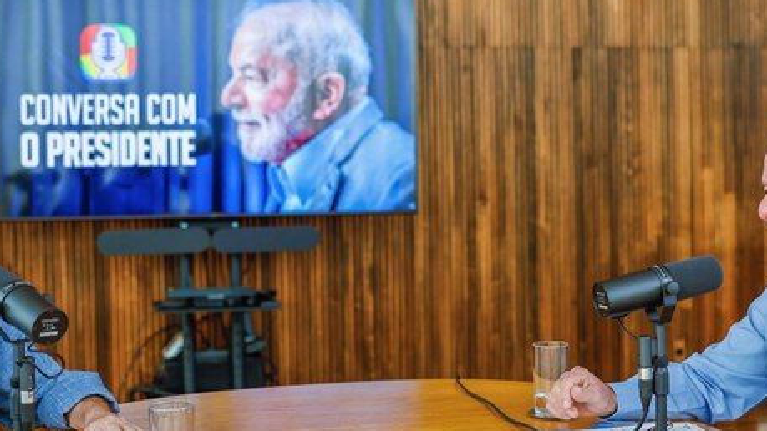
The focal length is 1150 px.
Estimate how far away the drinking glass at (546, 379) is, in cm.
223.4
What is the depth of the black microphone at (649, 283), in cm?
181.3
